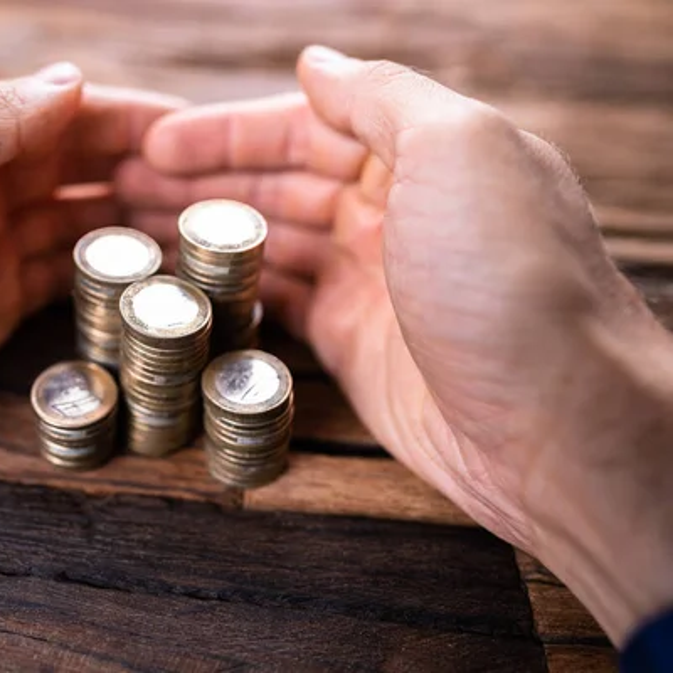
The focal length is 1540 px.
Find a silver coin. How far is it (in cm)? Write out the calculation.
Pixel: (222, 226)
Edge pixels: (179, 221), (264, 231)
Size in the image = √((264 − 179)² + (231 − 221)²) = 86 px
Physical size ≈ 2.3 cm
Distance from the camera = focal length × physical size ÷ size in the image = 1540 × 2.3 ÷ 86 = 41.2 cm
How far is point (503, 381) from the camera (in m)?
0.36
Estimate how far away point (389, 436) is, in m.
0.41
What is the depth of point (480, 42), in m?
0.57
